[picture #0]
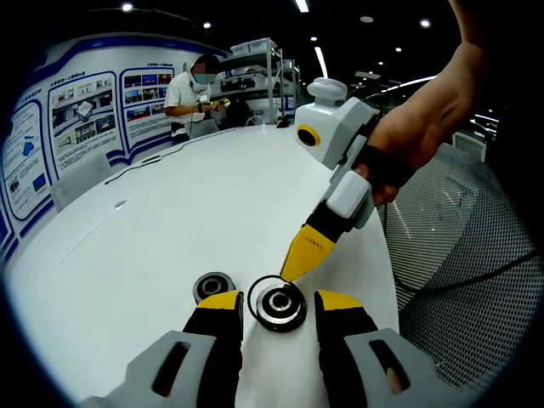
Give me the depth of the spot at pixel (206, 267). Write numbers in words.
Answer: one hundred ninety-eight millimetres
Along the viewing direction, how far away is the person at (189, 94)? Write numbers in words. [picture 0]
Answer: one thousand one hundred sixty-four millimetres
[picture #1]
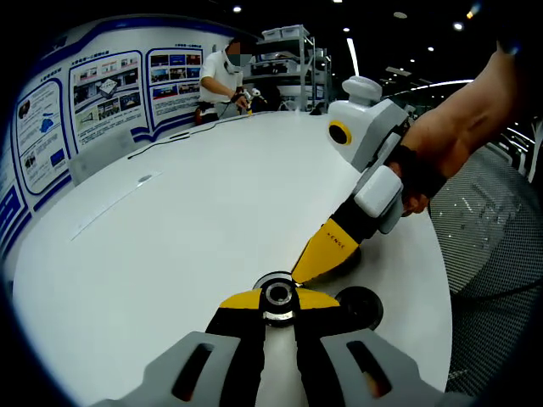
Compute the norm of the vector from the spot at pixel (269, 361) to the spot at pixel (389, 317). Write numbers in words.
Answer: one hundred five millimetres
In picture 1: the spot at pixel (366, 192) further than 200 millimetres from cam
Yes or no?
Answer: no
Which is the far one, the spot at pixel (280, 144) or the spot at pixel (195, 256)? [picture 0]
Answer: the spot at pixel (280, 144)
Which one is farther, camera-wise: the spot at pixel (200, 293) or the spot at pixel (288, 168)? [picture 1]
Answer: the spot at pixel (288, 168)
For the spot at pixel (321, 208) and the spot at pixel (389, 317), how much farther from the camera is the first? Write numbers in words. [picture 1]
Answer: one hundred thirty-four millimetres
